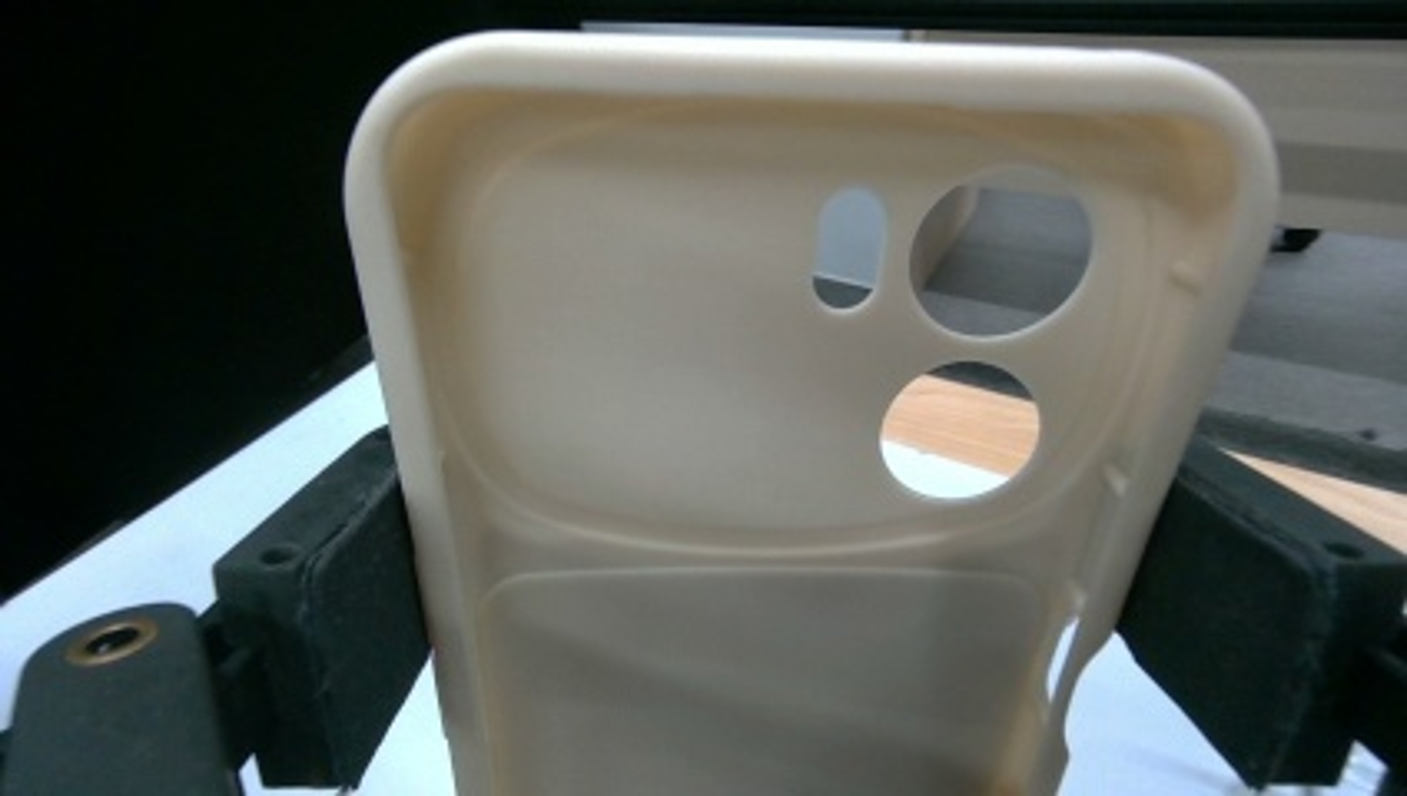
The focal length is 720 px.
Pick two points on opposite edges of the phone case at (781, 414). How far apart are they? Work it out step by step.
Actual size: about 8.2 cm
Edges: (389, 414), (1196, 414)
Apparent size = 1196 - 389 = 807 px
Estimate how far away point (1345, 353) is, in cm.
138.7
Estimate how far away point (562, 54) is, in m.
0.060
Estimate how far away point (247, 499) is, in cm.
45.0
